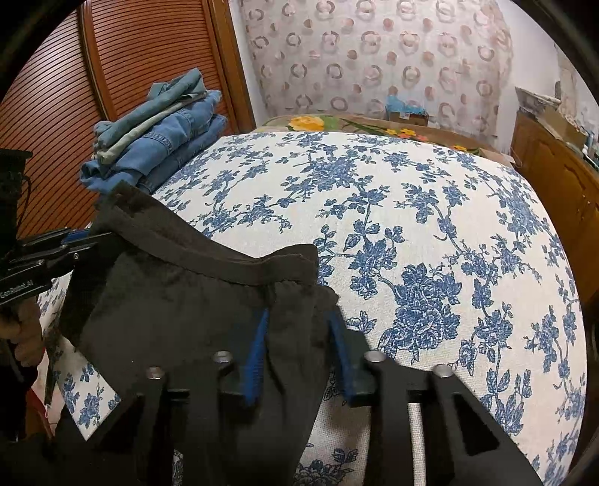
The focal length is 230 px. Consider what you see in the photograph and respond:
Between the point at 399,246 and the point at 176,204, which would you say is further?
the point at 176,204

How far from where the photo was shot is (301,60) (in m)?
1.491

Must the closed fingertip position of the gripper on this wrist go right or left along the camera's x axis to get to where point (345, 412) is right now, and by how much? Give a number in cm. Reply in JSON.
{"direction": "right", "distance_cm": 2.3}

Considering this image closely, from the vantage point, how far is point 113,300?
140 millimetres

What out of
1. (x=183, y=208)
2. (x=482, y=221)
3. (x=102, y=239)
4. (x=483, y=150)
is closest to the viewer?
(x=102, y=239)

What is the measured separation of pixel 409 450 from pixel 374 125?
1304mm

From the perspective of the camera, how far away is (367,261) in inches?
6.11

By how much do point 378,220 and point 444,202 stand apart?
0.075 m

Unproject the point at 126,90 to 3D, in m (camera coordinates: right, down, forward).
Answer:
(-0.654, -0.653, 0.561)

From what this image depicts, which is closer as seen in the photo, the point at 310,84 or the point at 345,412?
the point at 345,412

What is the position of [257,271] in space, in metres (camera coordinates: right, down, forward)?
(-0.023, 0.007, 0.141)

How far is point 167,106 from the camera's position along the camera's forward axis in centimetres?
27.3

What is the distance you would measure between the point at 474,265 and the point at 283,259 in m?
0.135

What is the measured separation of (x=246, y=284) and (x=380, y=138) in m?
0.284

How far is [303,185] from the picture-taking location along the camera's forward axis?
23.0cm

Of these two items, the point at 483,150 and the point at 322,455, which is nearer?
the point at 322,455

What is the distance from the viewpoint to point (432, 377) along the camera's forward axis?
0.064m

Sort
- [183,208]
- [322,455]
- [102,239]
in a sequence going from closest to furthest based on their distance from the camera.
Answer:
1. [322,455]
2. [102,239]
3. [183,208]

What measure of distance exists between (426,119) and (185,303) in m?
1.836

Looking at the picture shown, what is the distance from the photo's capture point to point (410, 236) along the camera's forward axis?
0.163 metres

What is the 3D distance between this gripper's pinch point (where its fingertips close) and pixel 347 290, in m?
0.037

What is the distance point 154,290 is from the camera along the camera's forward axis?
146 mm

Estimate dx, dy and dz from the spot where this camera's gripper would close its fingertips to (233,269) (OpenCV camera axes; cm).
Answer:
(-4.0, -3.0, 1.7)

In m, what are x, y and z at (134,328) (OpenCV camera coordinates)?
(-0.109, 0.046, 0.129)

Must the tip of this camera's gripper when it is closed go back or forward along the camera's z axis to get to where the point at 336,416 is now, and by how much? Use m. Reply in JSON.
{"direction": "back", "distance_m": 0.032}

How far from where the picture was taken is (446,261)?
5.67 inches

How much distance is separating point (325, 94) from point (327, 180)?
194.3 cm
